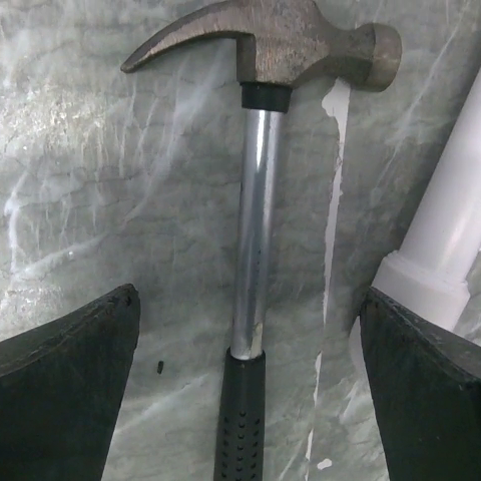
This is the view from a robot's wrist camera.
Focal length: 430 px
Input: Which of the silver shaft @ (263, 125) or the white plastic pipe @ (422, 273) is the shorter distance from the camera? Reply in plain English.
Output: Comparing the silver shaft @ (263, 125) with the white plastic pipe @ (422, 273), the nearer to the camera is the silver shaft.
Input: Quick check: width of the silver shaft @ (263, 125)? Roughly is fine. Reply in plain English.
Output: The true width of the silver shaft @ (263, 125) is 11 mm.
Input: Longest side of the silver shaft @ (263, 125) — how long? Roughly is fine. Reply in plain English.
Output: The real-world length of the silver shaft @ (263, 125) comes to approximately 85 mm.
